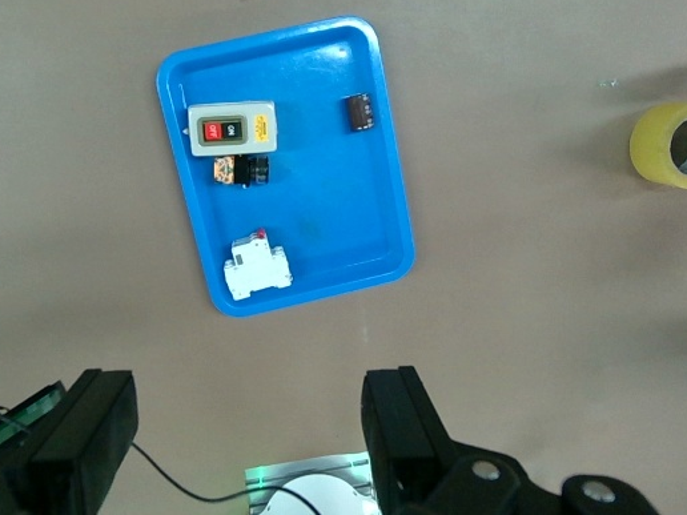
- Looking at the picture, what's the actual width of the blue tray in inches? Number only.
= 10.4
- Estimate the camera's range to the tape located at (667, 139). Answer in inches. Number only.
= 25.0
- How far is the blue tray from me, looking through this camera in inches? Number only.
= 26.2
